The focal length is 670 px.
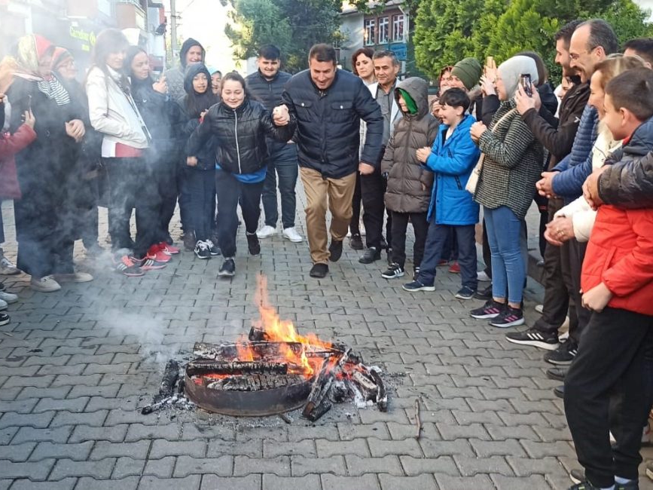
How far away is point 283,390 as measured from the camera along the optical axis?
396 cm

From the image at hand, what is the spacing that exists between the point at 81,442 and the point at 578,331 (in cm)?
325

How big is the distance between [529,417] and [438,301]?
246 centimetres

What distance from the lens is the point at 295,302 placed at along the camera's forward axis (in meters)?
6.39

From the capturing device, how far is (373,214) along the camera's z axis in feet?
26.4

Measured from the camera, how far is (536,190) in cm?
574

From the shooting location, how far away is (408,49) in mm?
37548

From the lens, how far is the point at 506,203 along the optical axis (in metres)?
5.62

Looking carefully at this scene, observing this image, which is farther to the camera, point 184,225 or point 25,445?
point 184,225

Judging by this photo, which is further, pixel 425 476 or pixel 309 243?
pixel 309 243

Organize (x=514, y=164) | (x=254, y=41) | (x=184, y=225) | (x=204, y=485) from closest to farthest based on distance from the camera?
(x=204, y=485) → (x=514, y=164) → (x=184, y=225) → (x=254, y=41)

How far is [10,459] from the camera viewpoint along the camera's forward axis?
351 cm

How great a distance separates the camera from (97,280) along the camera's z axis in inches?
280

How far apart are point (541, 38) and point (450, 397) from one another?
8406mm

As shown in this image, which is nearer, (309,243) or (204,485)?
(204,485)

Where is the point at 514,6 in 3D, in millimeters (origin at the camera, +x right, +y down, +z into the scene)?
(3214, -4085, 11289)

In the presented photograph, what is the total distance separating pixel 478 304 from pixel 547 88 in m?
2.09

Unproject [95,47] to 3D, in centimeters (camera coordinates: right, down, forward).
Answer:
(-244, -209, 716)

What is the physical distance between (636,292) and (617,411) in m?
0.62

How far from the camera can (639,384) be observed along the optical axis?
3.03 meters

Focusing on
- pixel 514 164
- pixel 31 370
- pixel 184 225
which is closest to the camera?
pixel 31 370

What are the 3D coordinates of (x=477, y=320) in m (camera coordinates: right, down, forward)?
(1.35, 0.67, 5.88)

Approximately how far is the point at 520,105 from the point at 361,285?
8.71 feet
